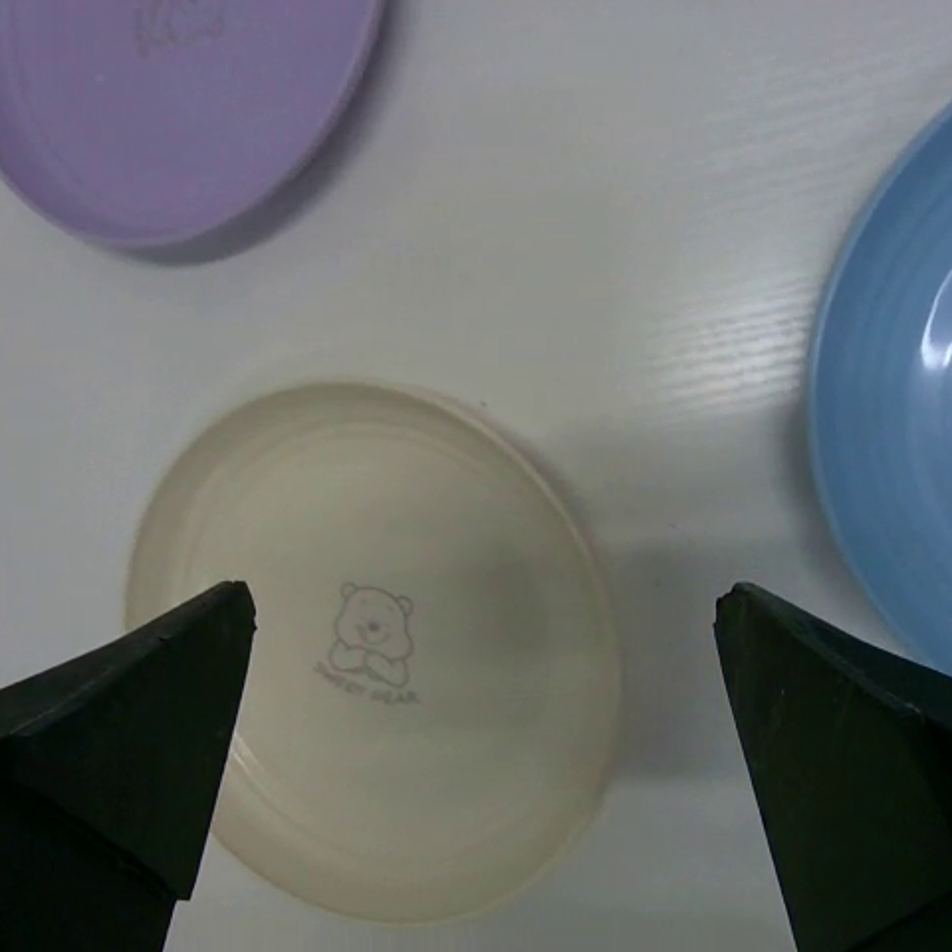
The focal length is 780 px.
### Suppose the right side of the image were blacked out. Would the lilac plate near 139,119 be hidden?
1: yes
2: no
2

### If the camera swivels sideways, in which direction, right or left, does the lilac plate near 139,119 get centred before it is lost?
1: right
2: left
2

